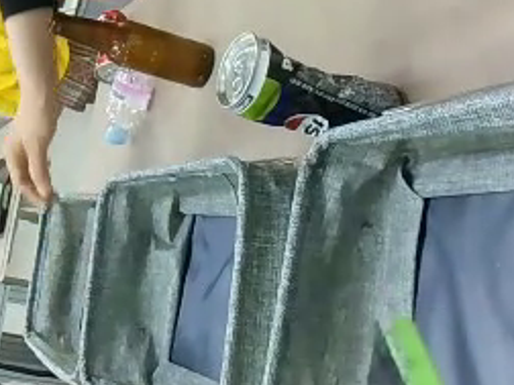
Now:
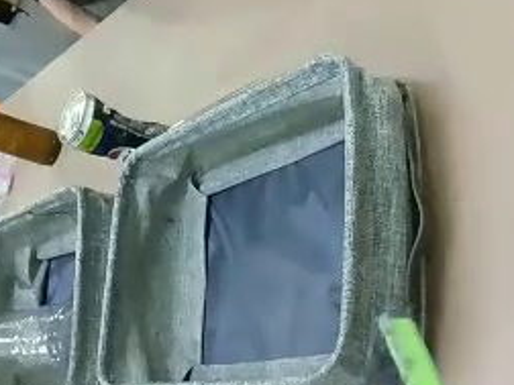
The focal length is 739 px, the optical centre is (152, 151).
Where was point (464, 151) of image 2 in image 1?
out of view
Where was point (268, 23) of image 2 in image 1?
out of view
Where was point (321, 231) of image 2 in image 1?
out of view
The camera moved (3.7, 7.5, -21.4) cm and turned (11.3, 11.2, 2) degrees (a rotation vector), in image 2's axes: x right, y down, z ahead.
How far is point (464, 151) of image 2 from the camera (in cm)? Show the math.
Match in image 1: out of view, so can't triangulate
Depth ≈ 46.0 cm
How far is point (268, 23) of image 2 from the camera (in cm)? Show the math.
Match in image 1: out of view, so can't triangulate
Depth ≈ 69.6 cm
